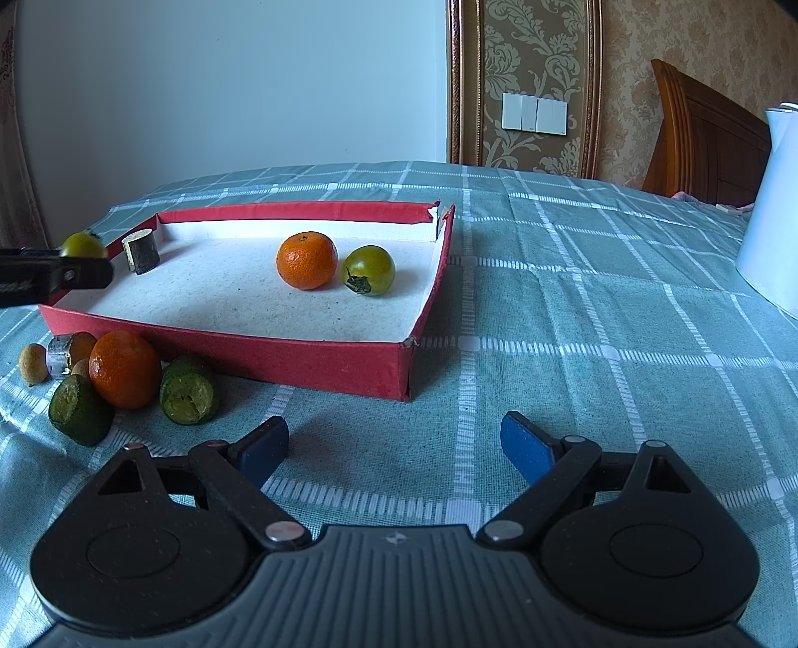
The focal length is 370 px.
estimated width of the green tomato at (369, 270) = 34 millimetres.
